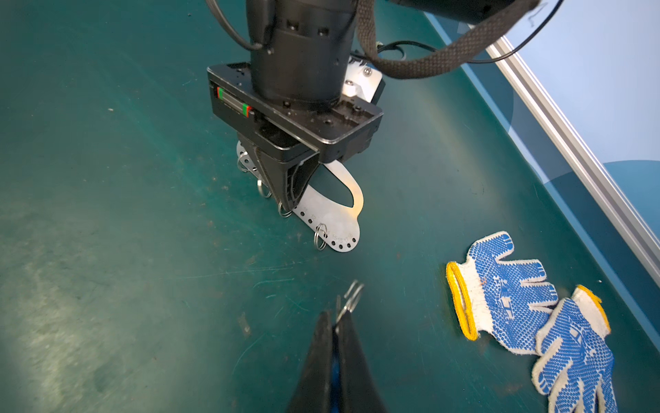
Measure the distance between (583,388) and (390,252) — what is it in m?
0.31

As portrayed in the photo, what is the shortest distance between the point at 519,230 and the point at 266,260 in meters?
0.41

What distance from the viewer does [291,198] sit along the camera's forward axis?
0.19 metres

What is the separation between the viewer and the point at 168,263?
0.17 m

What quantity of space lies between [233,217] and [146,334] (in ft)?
0.29

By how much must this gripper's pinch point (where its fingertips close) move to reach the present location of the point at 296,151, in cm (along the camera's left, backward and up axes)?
(2.1, -4.9, 7.2)

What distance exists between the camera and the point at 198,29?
0.26 meters

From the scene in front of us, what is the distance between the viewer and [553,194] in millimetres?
482

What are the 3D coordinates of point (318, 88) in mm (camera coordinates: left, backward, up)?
(7, -126, 51)

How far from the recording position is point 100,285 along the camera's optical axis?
0.483 ft

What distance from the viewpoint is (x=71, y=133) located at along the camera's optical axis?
0.559 feet

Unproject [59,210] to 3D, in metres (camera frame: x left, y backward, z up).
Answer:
(0.179, -0.152, -0.014)

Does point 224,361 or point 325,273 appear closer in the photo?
point 224,361

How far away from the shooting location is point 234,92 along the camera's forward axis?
13.7 centimetres

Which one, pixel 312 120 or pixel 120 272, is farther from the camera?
pixel 120 272

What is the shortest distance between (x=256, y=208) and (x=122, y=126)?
0.12 m

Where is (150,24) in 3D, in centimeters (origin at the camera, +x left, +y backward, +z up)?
(18.3, -23.2, 15.3)

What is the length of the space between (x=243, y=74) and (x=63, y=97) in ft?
0.50

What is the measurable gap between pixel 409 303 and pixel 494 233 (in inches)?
7.93

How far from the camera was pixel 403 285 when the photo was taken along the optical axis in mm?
244

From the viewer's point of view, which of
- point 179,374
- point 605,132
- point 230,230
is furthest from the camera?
point 605,132

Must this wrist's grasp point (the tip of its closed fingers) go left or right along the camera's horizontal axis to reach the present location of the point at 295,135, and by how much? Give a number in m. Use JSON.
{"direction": "left", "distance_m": 0.019}

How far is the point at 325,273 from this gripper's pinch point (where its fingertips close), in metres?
0.12

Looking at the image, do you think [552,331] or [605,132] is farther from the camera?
[605,132]

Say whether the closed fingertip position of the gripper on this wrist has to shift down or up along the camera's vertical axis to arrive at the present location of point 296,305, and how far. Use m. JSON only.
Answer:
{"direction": "down", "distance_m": 0.040}

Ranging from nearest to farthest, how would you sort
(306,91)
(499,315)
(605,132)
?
(306,91), (499,315), (605,132)

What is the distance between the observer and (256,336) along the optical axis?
0.564 feet
